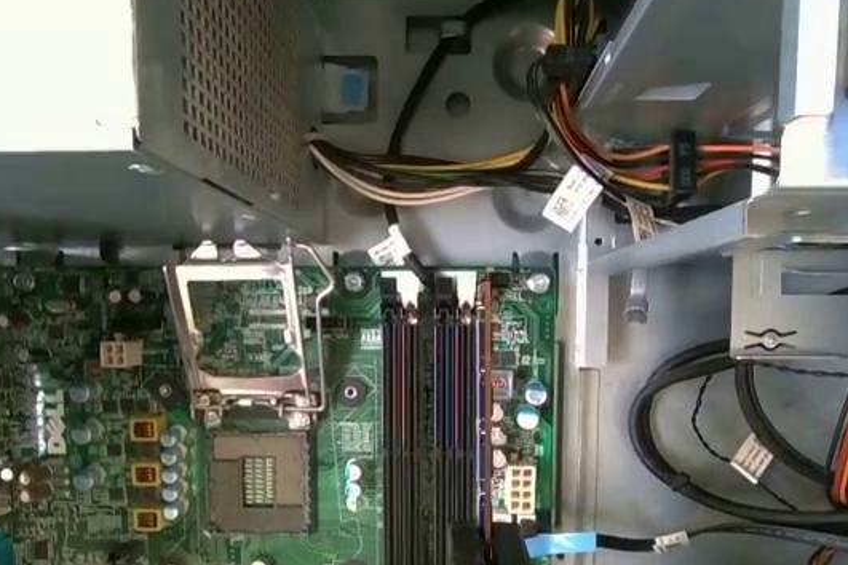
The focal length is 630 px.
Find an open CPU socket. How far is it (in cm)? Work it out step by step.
Position in the image: (257, 482)
Endpoints: (210, 482), (309, 482)
Size in the image = 309 - 210 = 99 px
Physical size ≈ 4.0 cm
Distance from the camera = focal length · physical size / size in the image = 630 · 4.0 / 99 = 25.5 cm
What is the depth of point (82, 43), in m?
0.10
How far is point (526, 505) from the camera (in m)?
0.24
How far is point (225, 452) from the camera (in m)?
0.25
